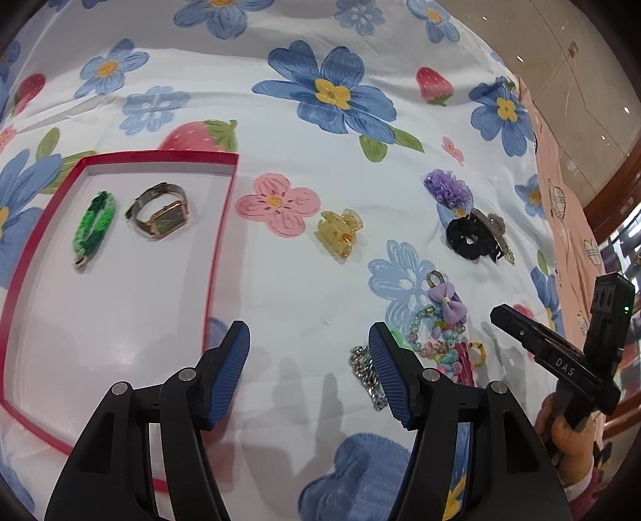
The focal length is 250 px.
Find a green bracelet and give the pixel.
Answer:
(93, 226)

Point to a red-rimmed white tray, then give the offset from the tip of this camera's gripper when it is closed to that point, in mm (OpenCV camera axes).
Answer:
(190, 267), offset (-96, -32, 54)

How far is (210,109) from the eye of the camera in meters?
0.28

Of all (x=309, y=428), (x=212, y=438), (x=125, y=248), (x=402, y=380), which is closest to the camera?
(x=402, y=380)

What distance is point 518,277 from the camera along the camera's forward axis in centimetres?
32.3

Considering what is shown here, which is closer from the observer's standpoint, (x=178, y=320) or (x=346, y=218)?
(x=178, y=320)

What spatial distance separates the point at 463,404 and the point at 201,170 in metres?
0.29

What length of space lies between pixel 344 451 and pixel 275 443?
4.9 cm

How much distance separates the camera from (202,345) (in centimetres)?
15.4

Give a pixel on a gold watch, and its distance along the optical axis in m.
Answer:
(162, 216), 0.180 m

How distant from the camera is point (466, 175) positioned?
44.8 cm

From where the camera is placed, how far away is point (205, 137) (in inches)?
10.13

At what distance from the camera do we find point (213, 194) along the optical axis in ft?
0.75

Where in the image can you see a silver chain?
(367, 377)

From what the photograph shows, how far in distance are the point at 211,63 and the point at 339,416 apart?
0.51 meters

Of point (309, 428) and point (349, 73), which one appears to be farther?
point (349, 73)

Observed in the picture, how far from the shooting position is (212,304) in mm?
173

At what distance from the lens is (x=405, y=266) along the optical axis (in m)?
0.24

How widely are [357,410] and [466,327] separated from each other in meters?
0.16

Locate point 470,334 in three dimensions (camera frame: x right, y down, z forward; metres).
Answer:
(0.179, 0.078, 0.224)

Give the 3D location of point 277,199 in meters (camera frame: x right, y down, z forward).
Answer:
(-0.031, -0.065, 0.244)
